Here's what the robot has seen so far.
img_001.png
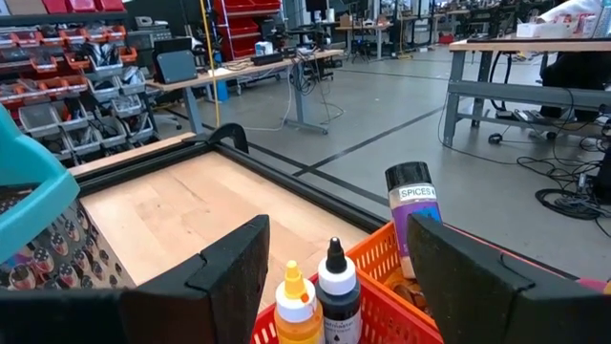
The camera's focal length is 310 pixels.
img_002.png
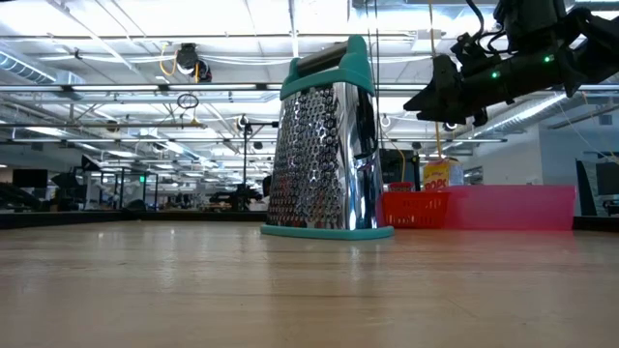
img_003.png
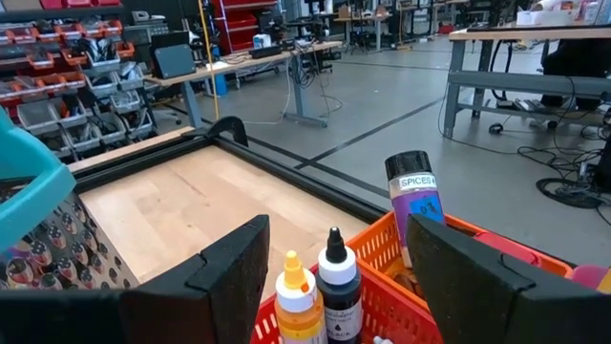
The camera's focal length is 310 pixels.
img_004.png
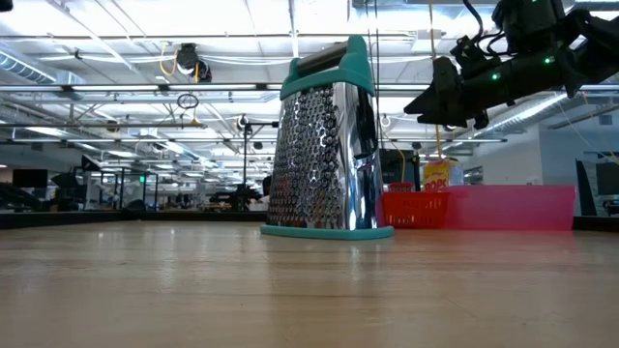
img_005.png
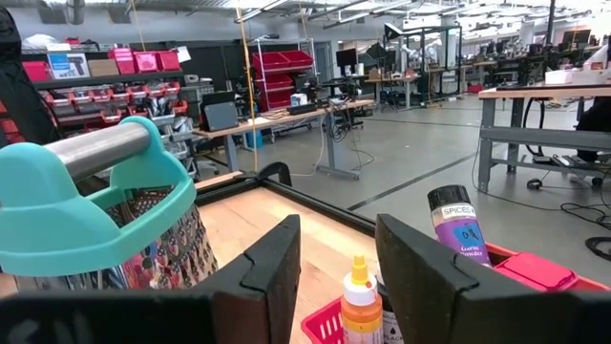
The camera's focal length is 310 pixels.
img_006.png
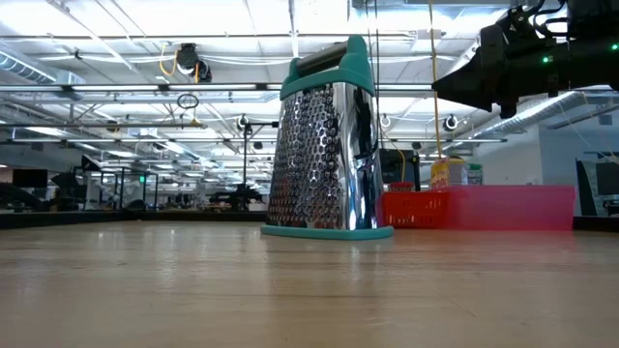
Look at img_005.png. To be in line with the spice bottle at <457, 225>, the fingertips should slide 6 inches right.
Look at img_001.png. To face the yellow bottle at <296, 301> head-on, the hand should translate 1 inch left and 4 inches down.
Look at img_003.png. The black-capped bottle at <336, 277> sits 5 inches from the gripper's fingertips.
